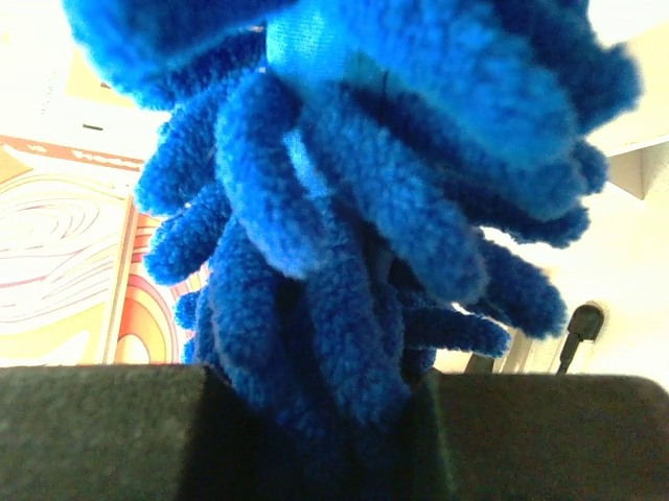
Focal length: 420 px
the depth at the spot at [488, 365]?
0.441 metres

How far into the scene is the spot at [351, 379], counting from the camera?
0.068 metres

how far away is the spot at [546, 305] from the camera in this shot
0.085 metres

how far away is the spot at [94, 358] from the camera in this shot
0.792 metres

Looking at this photo, what's the depth of the spot at [72, 72]?
0.274 metres

The spot at [385, 172] — depth?
0.071 metres

Could you work out the distance between the spot at [82, 280] and the spot at [385, 172]?
0.910 metres

